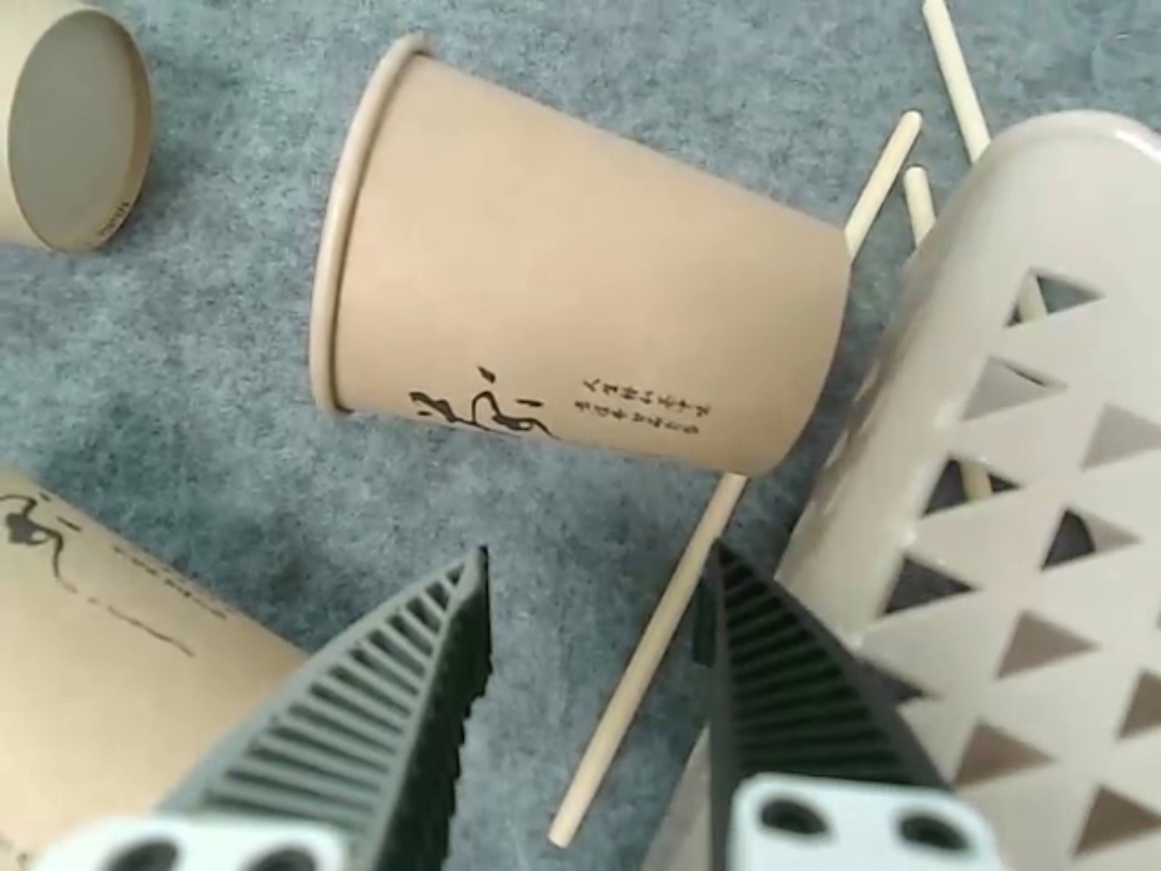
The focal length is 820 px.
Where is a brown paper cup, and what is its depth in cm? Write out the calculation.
Position in the image: (537, 276)
Edges: (329, 214), (839, 320)
Size in the image = √((839 - 329)² + (320 - 214)²) = 521 px
Real size ≈ 8.7 cm
Distance from the camera = focal length · real size / size in the image = 820 · 8.7 / 521 = 13.7 cm
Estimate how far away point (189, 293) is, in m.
0.202
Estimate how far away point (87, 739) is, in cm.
12.0
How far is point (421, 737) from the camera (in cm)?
8.9
